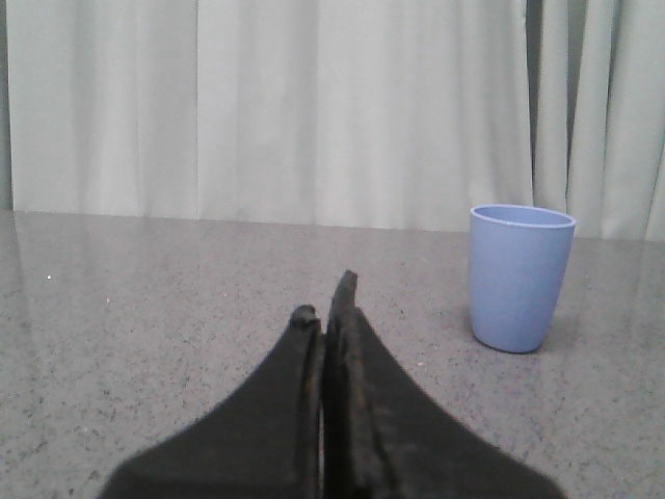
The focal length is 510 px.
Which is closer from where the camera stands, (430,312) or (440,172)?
(430,312)

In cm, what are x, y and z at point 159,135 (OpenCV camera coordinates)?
(-26.2, -13.7, 77.1)

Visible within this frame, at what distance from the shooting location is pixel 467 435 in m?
0.07

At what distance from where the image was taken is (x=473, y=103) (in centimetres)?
75.2

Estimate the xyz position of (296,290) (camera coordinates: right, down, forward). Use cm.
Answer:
(-3.8, 6.6, 52.1)

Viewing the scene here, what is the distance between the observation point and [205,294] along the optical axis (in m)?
0.50

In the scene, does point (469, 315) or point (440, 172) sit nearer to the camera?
point (469, 315)

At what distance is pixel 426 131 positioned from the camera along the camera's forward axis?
76.4cm

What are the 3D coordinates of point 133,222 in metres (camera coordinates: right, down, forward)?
(-0.300, -0.005, 0.769)

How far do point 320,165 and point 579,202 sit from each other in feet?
1.32

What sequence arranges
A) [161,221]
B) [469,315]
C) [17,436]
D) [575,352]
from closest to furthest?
[17,436] < [575,352] < [469,315] < [161,221]

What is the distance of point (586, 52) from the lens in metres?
0.74

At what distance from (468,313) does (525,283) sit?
10.9 centimetres

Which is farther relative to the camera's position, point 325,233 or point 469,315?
point 325,233

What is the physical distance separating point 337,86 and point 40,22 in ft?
1.43

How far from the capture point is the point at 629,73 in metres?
0.75

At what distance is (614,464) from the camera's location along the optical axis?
281 mm

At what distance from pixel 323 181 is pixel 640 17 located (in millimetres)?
507

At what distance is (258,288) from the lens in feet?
1.71

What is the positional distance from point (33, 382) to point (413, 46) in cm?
61.9

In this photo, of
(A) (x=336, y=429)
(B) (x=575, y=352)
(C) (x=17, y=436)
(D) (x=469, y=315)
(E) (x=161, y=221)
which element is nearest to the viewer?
(A) (x=336, y=429)

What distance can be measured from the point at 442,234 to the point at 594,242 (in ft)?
0.76

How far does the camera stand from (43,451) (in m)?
0.27
